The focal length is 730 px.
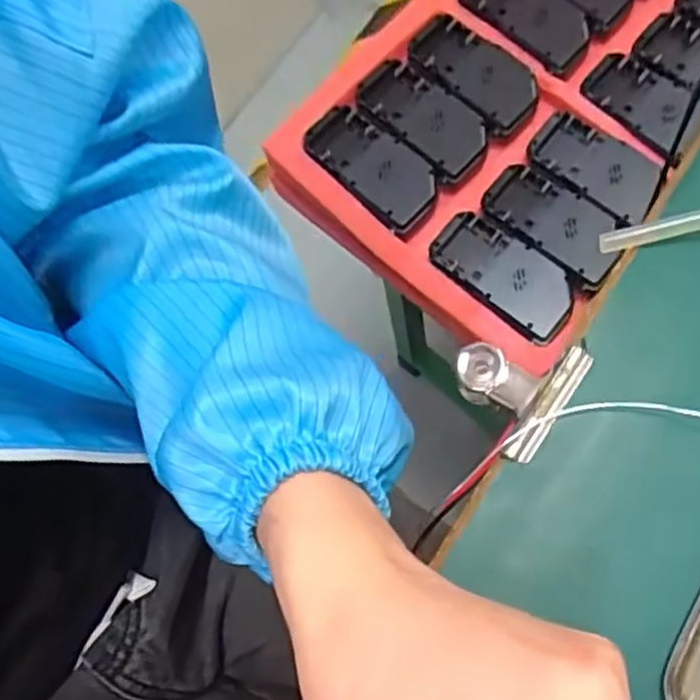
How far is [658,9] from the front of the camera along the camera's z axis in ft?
2.131

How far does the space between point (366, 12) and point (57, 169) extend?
3.737ft

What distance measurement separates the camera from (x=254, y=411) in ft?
0.830

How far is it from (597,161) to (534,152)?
5.1cm

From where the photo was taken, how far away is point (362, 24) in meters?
1.312

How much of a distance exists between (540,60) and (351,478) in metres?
0.497

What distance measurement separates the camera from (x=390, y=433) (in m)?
0.278

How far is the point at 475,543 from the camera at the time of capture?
10.27 inches

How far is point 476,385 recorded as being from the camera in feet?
0.918

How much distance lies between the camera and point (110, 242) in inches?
12.69

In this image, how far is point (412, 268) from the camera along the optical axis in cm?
58.4

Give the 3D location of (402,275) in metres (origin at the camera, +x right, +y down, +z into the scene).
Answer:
(0.049, -0.051, 0.584)

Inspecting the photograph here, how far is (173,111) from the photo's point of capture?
13.99 inches

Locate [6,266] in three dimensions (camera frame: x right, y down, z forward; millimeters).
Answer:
(-123, -26, 316)

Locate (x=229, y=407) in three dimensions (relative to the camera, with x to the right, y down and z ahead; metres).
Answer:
(-0.036, 0.022, 0.252)

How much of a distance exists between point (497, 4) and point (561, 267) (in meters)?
0.237
